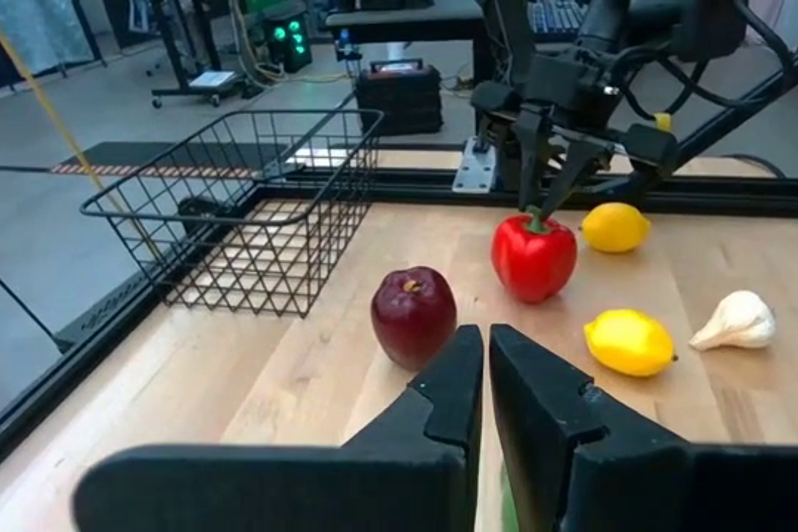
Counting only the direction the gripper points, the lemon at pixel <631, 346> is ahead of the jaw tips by 23.4 centimeters.
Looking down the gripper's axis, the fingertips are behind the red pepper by 32.0 centimeters.
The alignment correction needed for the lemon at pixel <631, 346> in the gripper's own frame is 13.9 centimeters to the right and 12.6 centimeters down.
